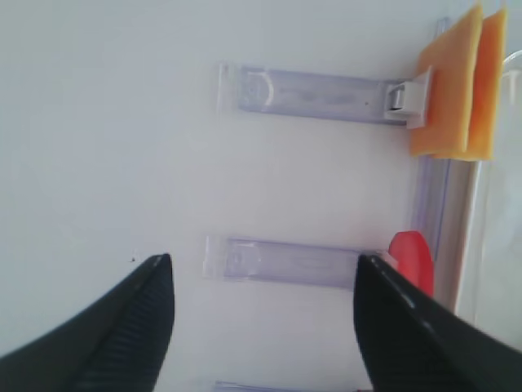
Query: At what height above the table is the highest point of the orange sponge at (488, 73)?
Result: 9 cm
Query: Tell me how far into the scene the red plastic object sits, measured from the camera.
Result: 27 cm
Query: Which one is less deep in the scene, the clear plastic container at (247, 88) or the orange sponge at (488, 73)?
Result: the orange sponge
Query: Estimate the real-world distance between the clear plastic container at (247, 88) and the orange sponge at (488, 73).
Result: 17 cm
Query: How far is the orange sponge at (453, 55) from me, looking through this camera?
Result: 25 cm
